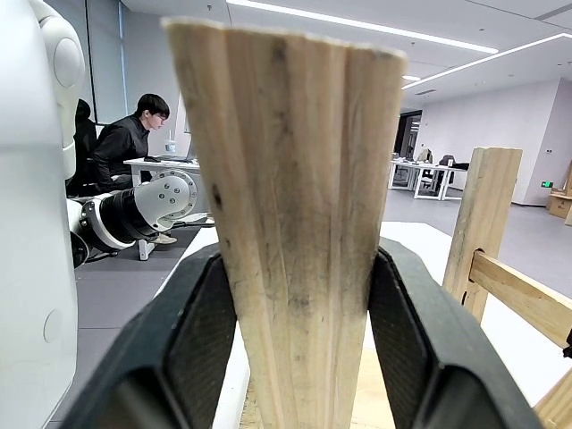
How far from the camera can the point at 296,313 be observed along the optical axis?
81 millimetres

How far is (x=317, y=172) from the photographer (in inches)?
2.49

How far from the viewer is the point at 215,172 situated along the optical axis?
0.062 m

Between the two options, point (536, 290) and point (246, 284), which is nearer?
point (246, 284)

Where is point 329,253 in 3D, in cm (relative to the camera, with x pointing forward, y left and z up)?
(7.3, -0.9, -0.7)

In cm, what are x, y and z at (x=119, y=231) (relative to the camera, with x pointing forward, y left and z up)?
(29.9, 19.6, -0.4)

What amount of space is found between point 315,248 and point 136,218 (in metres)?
0.288

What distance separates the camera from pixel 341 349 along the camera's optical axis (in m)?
0.091

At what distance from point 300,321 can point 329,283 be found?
1.6 centimetres

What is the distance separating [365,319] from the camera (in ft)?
0.284

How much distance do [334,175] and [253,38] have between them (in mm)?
32

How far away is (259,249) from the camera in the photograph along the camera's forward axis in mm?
71

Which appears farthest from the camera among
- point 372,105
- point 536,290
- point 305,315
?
point 536,290

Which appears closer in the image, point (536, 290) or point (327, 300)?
point (327, 300)

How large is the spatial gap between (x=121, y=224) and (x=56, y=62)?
15.4 centimetres

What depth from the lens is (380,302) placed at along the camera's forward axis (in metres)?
0.074

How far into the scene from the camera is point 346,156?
6.3 centimetres

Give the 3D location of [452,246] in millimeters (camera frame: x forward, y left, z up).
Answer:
(235, -134, -16)

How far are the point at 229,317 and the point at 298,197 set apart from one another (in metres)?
0.042

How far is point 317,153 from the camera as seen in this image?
6.2 cm

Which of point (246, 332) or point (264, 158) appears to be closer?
point (264, 158)

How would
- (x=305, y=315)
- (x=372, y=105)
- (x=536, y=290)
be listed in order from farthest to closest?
(x=536, y=290) > (x=305, y=315) > (x=372, y=105)
